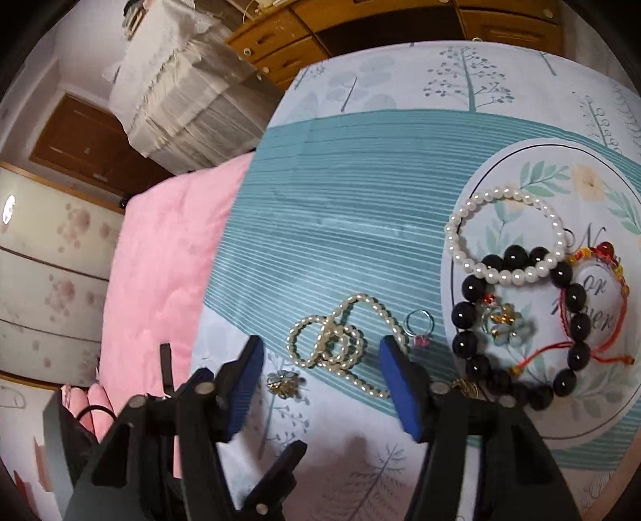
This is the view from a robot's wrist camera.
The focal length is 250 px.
Depth ordering question: point (457, 289) in front of point (409, 429) relative to the camera? Answer yes or no.

no

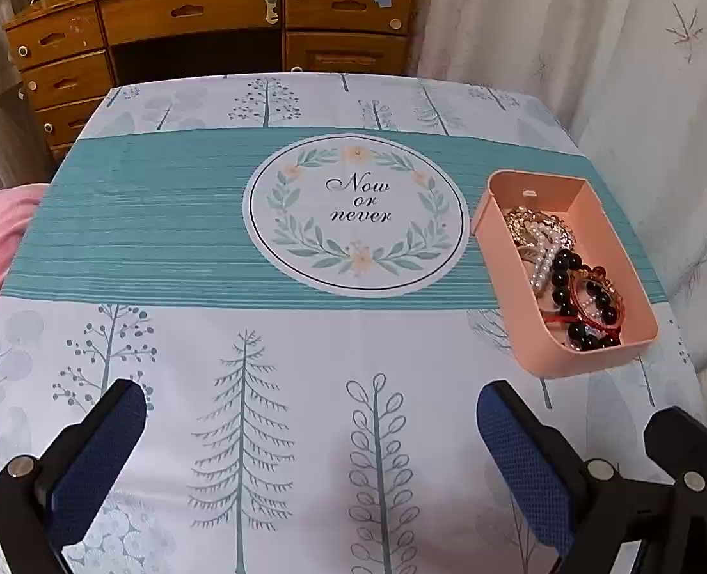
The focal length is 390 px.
Depth ordering question: point (302, 374) in front of point (183, 154) relative to the camera? Answer yes or no.

yes

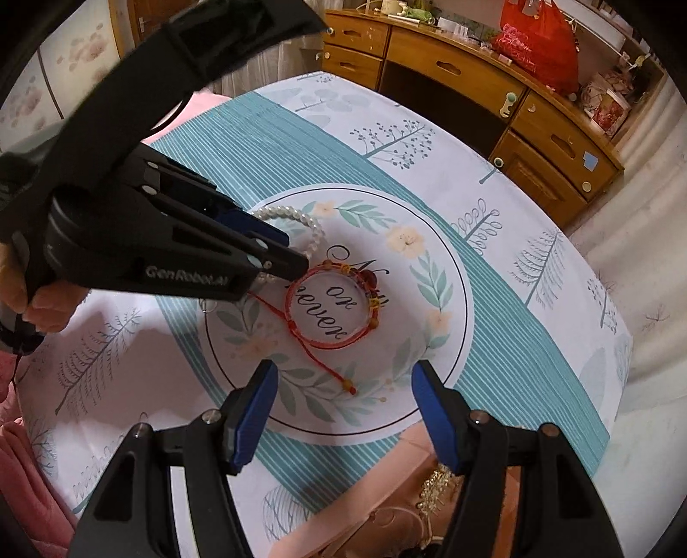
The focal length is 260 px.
Depth ordering question: point (309, 373) in front of point (485, 253) relative to the camera? Answer yes or no.

yes

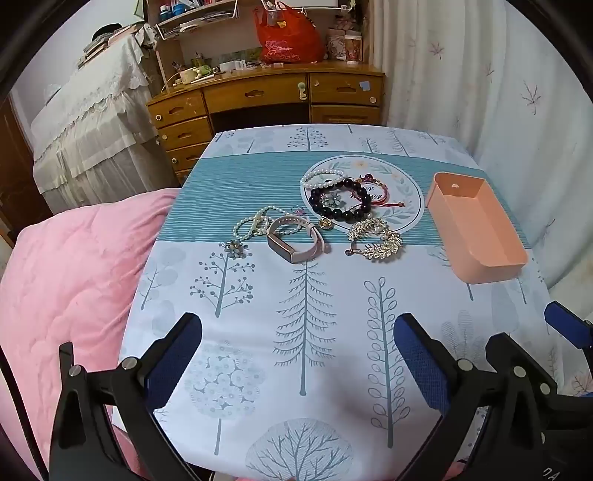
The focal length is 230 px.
Depth ordering question: point (388, 170) in front of point (141, 342) relative to the camera? Answer yes or no.

no

